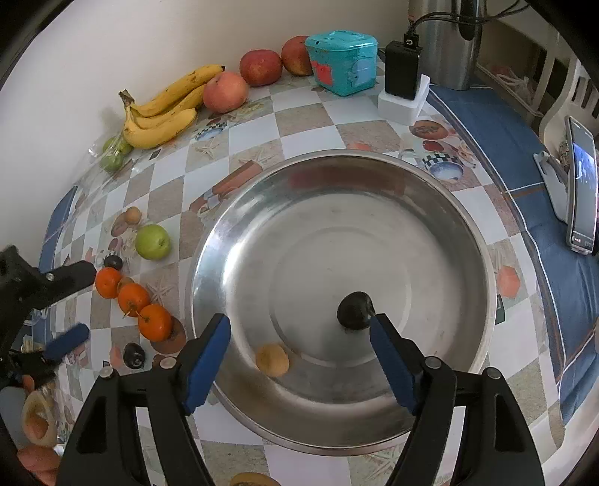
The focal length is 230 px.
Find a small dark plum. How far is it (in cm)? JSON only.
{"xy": [354, 311], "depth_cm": 14.8}
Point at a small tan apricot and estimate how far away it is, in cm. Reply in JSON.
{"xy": [272, 360], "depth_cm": 14.8}
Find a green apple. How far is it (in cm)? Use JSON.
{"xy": [152, 242], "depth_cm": 20.0}
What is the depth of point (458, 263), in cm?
14.9
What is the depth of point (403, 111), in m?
0.208
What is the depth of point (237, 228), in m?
0.195
